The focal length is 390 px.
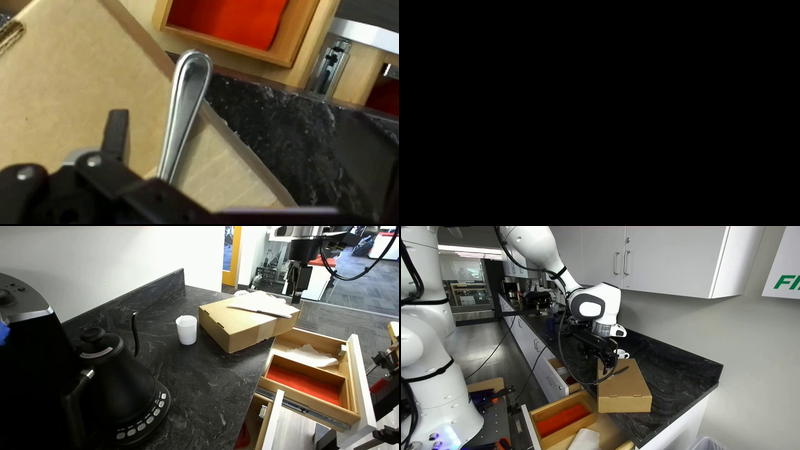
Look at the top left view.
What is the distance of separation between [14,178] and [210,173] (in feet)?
0.533

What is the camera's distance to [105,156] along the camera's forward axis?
118 millimetres

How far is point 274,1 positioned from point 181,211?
0.402 m

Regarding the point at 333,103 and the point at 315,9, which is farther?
the point at 315,9

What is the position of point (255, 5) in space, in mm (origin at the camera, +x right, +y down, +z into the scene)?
(64, -123, 449)

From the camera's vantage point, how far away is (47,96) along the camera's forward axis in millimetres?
209

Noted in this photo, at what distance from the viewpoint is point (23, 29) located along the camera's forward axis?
193 mm

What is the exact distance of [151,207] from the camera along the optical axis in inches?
3.53

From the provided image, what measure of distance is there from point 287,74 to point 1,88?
31.2 centimetres

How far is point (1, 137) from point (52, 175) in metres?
0.118

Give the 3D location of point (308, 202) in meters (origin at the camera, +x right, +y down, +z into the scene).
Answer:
(0.102, 0.084, 0.385)

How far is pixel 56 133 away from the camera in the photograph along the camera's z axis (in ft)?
0.714

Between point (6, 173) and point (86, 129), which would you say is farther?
point (86, 129)

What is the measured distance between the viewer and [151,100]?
0.224 meters

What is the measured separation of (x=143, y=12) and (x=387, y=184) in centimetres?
35.0

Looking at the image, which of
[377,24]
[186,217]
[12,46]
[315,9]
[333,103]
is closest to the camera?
[186,217]

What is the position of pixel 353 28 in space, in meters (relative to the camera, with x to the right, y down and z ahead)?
(0.165, -0.091, 0.431)

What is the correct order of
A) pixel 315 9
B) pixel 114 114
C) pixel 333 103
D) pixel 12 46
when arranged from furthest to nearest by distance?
pixel 315 9 > pixel 333 103 > pixel 12 46 > pixel 114 114

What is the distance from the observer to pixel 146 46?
0.755 ft

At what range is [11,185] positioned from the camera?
0.100 metres

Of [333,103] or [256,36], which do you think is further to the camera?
[256,36]

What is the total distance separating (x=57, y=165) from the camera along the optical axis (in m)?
0.225

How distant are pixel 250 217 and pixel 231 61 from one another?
1.198 feet
